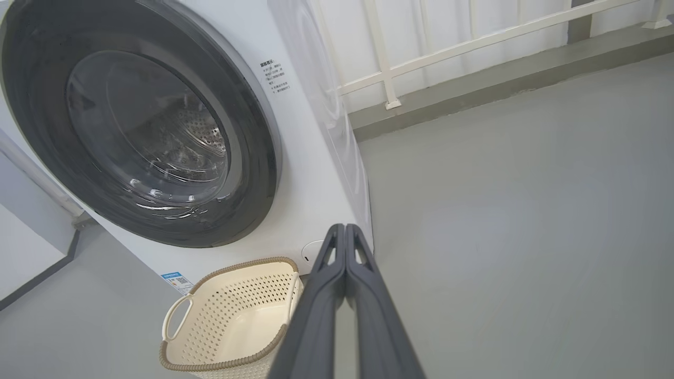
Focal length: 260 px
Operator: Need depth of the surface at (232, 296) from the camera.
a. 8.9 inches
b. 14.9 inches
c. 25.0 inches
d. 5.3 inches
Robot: c.
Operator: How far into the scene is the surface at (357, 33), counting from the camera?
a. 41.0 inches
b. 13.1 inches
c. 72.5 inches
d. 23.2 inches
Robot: a.
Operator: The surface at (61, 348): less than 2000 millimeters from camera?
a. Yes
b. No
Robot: a.
